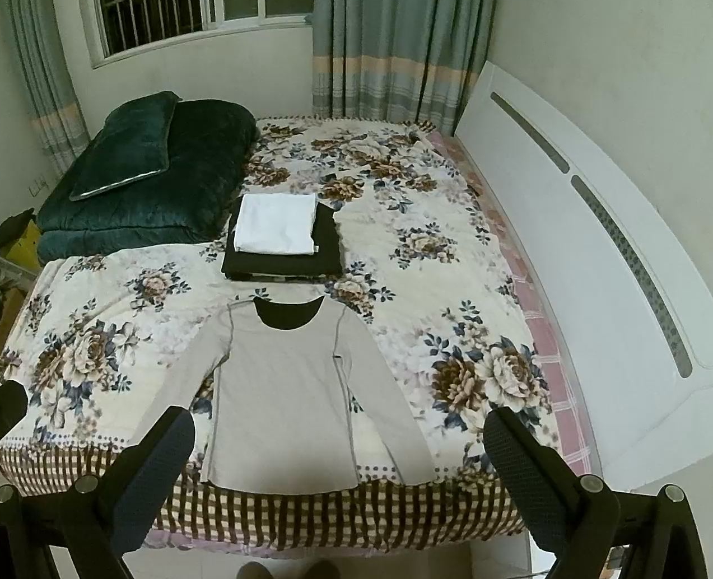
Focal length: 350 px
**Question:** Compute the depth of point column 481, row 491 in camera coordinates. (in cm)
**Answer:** 68.2

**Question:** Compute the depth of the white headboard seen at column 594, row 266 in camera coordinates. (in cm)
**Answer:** 107.8

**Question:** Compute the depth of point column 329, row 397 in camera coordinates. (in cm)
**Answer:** 81.9

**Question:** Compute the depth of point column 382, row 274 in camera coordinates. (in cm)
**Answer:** 107.4

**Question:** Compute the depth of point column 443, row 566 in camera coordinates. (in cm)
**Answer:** 124.9

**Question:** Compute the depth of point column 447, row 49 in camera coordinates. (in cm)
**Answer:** 145.9

